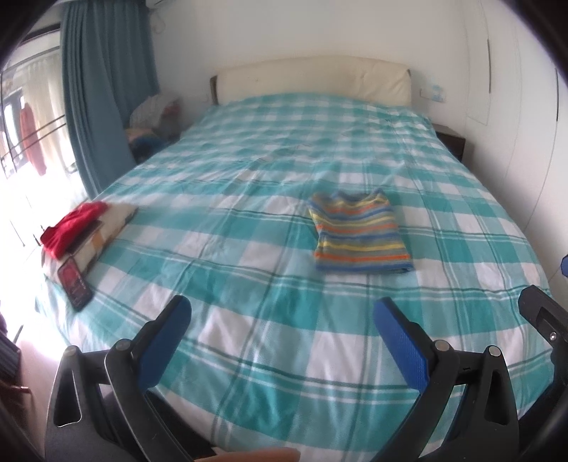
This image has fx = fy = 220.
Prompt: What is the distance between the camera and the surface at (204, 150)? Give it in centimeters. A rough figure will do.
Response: approximately 106cm

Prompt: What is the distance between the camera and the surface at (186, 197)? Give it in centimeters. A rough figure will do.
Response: approximately 65cm

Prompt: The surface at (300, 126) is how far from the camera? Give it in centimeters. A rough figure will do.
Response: approximately 119cm

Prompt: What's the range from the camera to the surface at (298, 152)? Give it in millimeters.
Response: approximately 858mm

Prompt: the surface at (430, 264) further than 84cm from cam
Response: no

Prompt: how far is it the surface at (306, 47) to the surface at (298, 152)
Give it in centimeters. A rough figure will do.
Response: approximately 124cm

